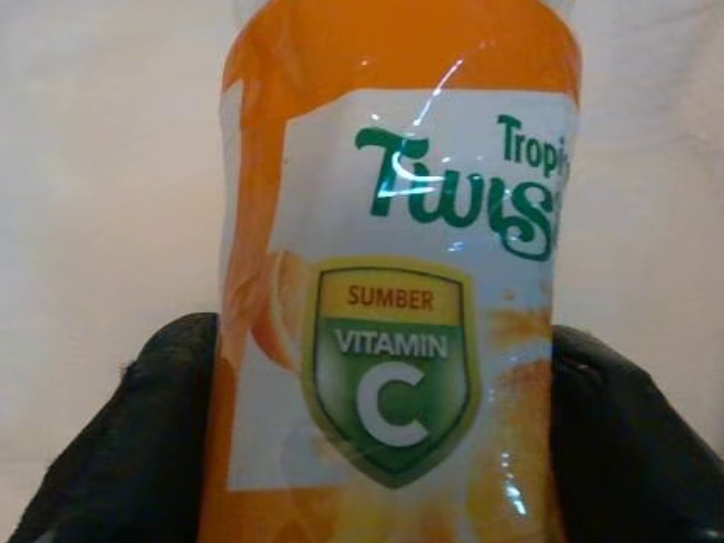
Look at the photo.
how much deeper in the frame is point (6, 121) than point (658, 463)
82 mm.

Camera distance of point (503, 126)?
76 mm.

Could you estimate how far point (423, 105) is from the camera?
74 mm.

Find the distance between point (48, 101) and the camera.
146 mm.

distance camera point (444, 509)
62 mm.

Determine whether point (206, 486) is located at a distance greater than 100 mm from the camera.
No.

